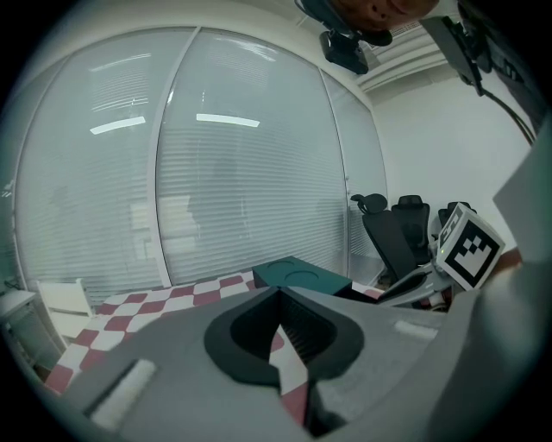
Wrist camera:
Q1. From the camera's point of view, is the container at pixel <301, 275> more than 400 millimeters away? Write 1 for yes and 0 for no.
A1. 0

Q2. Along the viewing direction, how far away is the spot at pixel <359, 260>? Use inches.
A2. 38.9 inches or so.

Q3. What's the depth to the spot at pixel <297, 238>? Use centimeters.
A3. It's 64.0 centimeters away.

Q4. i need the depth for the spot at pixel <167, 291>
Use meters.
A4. Maybe 0.338 meters.

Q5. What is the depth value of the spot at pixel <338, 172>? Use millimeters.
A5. About 794 millimeters.

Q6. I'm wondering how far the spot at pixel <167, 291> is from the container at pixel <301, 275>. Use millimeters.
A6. approx 448 millimeters

